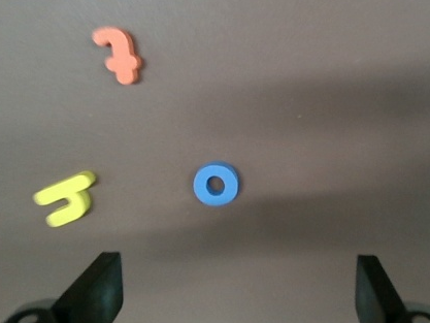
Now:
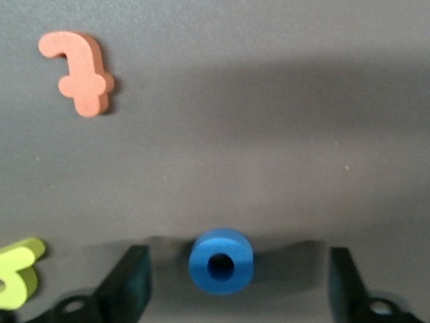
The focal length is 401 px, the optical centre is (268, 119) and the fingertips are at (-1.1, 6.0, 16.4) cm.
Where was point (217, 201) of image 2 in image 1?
[212, 141]
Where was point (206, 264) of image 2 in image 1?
[205, 184]
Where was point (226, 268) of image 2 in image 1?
[219, 186]
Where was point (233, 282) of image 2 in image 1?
[224, 196]
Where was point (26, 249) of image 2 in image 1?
[83, 176]
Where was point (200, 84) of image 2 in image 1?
[199, 61]
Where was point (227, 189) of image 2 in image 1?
[218, 133]
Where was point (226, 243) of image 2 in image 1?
[219, 169]
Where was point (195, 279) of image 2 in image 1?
[198, 194]
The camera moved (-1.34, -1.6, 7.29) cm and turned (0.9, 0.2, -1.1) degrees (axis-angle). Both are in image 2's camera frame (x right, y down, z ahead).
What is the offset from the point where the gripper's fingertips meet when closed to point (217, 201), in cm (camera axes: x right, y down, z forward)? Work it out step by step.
Match in image 1: (212, 141)
Lens distortion: small
Corrected for the turn = (212, 141) rotated by (-0.9, -0.2, 1.1) degrees = (210, 146)
Shift in y = 146 − 201 = -55 px
Pixels from centre = 146 − 119 = 27 px
Depth = (focal length × move down − pixels from centre × move ahead) / shift = (401 × (-1.6) − 27 × 7.29) / (-55) = (-641.6 − 196.83) / (-55) = -838.43 / (-55) = 15.2 cm
Right of the camera = (x − centre x) × depth / focal length = (217 − 268) × 15.2 / 401 = -1.9 cm
Down from the camera = (y − centre y) × depth / focal length = (201 − 119) × 15.2 / 401 = 3.1 cm
From the fingertips = (right, down, depth) − fingertips = (-1.9, 3.1, 15.2) − (-1.1, 6.0, 16.4) = (-0.8, -2.9, -1.2) cm
Between the fingers? no
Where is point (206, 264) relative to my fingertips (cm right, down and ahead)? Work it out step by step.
Match in image 1: (205, 184)
Lens distortion: small
Corrected for the turn = (205, 184) rotated by (-0.9, -0.2, 1.1) degrees = (202, 189)
Shift in y = 189 − 264 = -75 px
Pixels from centre = 189 − 119 = 70 px
Depth = (focal length × move down − pixels from centre × move ahead) / shift = (401 × (-1.6) − 70 × 7.29) / (-75) = (-641.6 − 510.3) / (-75) = -1151.9 / (-75) = 15.4 cm
Right of the camera = (x − centre x) × depth / focal length = (206 − 268) × 15.4 / 401 = -2.4 cm
Down from the camera = (y − centre y) × depth / focal length = (264 − 119) × 15.4 / 401 = 5.6 cm
From the fingertips = (right, down, depth) − fingertips = (-2.4, 5.6, 15.4) − (-1.1, 6.0, 16.4) = (-1.3, -0.4, -1.0) cm
Between the fingers? yes
